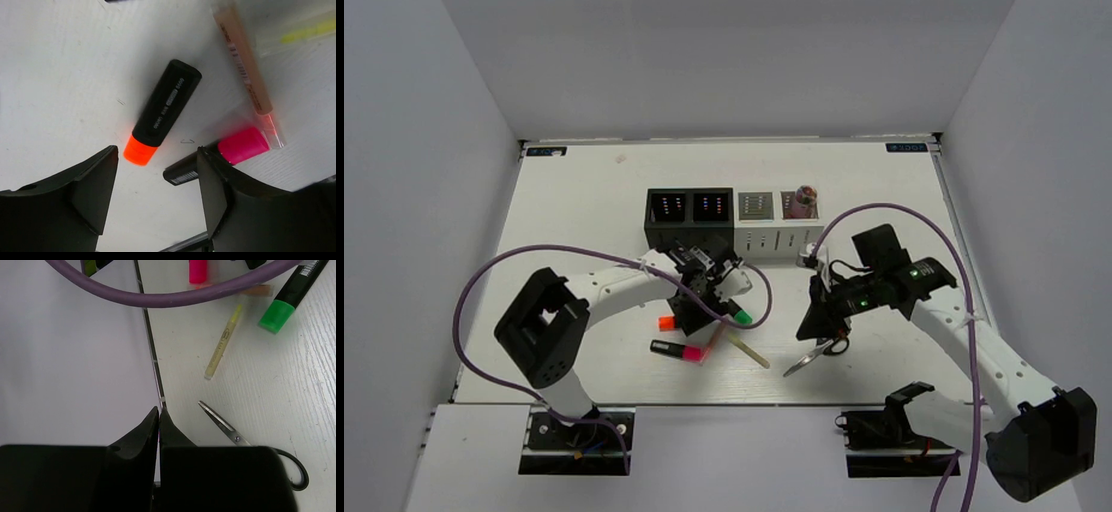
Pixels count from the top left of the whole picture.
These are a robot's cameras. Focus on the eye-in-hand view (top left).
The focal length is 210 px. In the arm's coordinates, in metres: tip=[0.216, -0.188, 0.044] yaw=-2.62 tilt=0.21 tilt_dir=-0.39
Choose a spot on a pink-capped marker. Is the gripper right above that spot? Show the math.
Pink-capped marker: at (239, 147)
Where the gripper would land: (160, 132)
Offset right in the picture ≈ 0.063 m
Offset up in the picture ≈ -0.009 m
Picture right, in the arm's axes = (cos(yaw), sin(yaw)) = (cos(-2.62), sin(-2.62)) = (-0.867, -0.498)
Picture up, in the arm's axes = (-sin(yaw), cos(yaw)) = (0.498, -0.867)
Move = offset right × picture right + offset up × picture up = 0.063 × (-0.867, -0.498) + (-0.009) × (0.498, -0.867) = (-0.059, -0.024) m
Target = tip + move = (0.216, -0.188) + (-0.059, -0.024) = (0.157, -0.212) m
Distance to move = √((-0.059)² + (-0.024)²) = 0.064 m
Lined up (within 0.02 m)? 0.064 ≥ 0.02, so no
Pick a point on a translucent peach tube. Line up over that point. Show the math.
Translucent peach tube: at (247, 63)
Where the gripper would land: (160, 132)
Offset right in the picture ≈ 0.053 m
Offset up in the picture ≈ 0.058 m
Picture right, in the arm's axes = (cos(yaw), sin(yaw)) = (cos(-2.62), sin(-2.62)) = (-0.867, -0.498)
Picture up, in the arm's axes = (-sin(yaw), cos(yaw)) = (0.498, -0.867)
Move = offset right × picture right + offset up × picture up = 0.053 × (-0.867, -0.498) + 0.058 × (0.498, -0.867) = (-0.017, -0.077) m
Target = tip + move = (0.216, -0.188) + (-0.017, -0.077) = (0.199, -0.265) m
Distance to move = √((-0.017)² + (-0.077)²) = 0.079 m
Lined up before moving (within 0.02 m)? 0.079 ≥ 0.02, so no
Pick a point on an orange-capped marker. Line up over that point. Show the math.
Orange-capped marker: at (162, 107)
Where the gripper would land: (160, 132)
Offset right in the picture ≈ 0.002 m
Offset up in the picture ≈ 0.024 m
Picture right, in the arm's axes = (cos(yaw), sin(yaw)) = (cos(-2.62), sin(-2.62)) = (-0.867, -0.498)
Picture up, in the arm's axes = (-sin(yaw), cos(yaw)) = (0.498, -0.867)
Move = offset right × picture right + offset up × picture up = 0.002 × (-0.867, -0.498) + 0.024 × (0.498, -0.867) = (0.010, -0.022) m
Target = tip + move = (0.216, -0.188) + (0.010, -0.022) = (0.226, -0.210) m
Distance to move = √(0.010² + (-0.022)²) = 0.024 m
Lined up before moving (within 0.02 m)? 0.024 ≥ 0.02, so no
